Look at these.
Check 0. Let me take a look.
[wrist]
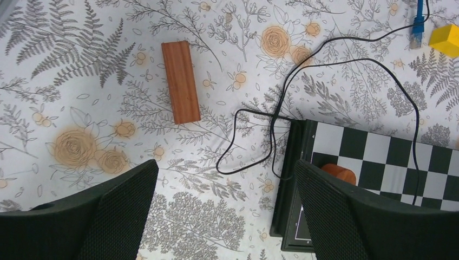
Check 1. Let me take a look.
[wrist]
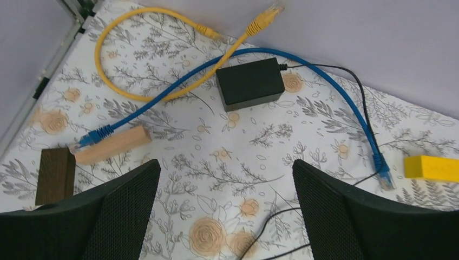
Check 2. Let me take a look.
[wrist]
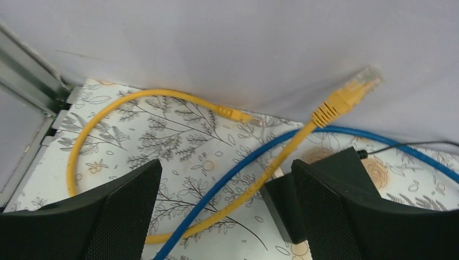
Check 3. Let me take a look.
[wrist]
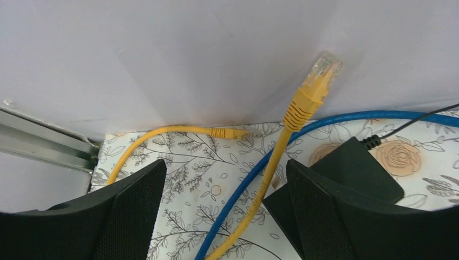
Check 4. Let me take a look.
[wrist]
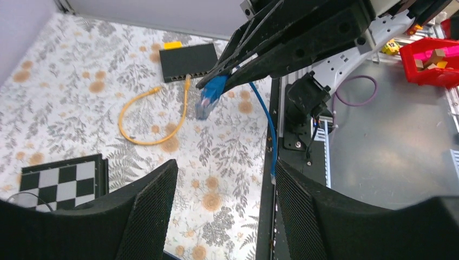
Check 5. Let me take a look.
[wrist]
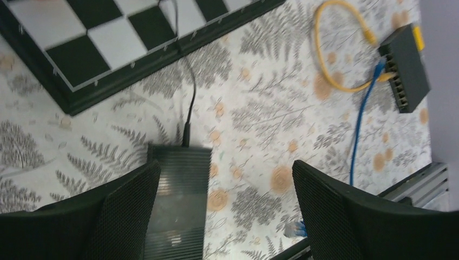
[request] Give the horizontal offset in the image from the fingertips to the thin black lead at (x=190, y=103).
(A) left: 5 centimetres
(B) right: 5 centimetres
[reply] (A) left: 5 centimetres
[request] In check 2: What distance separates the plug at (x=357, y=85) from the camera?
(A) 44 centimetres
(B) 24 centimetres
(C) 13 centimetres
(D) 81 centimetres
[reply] (C) 13 centimetres
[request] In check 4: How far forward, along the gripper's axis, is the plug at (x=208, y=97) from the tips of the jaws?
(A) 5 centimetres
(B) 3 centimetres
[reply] (B) 3 centimetres
